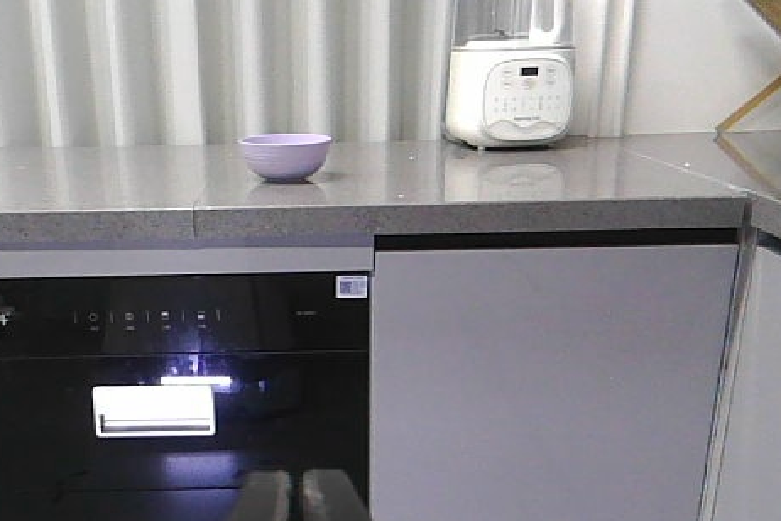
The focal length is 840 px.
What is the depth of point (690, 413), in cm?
112.2
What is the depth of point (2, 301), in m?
1.086
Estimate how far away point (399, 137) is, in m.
1.650
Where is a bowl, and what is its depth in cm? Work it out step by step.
Position in the image: (283, 156)
Edges: (244, 158), (325, 158)
Size in the image = 325 − 244 = 81 px
True size ≈ 11.3 cm
Depth = focal length × true size ÷ size in the image = 840 × 11.3 ÷ 81 = 117.2 cm
